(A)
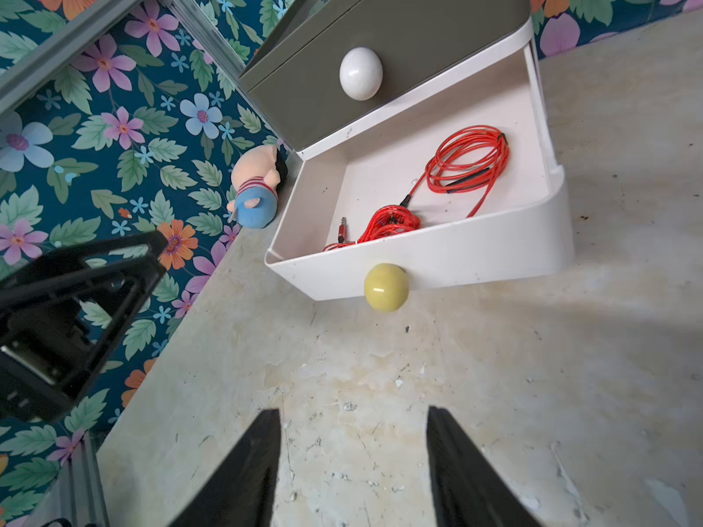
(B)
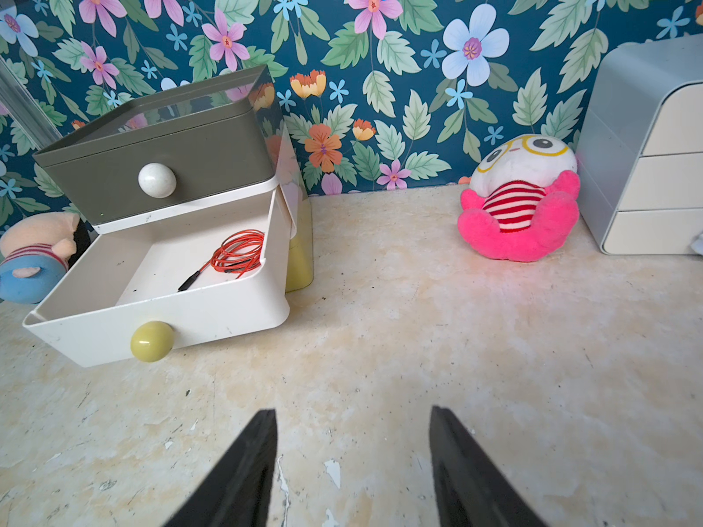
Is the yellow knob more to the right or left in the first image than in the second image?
right

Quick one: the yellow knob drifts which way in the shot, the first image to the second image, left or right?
left

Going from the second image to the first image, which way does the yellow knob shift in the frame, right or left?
right

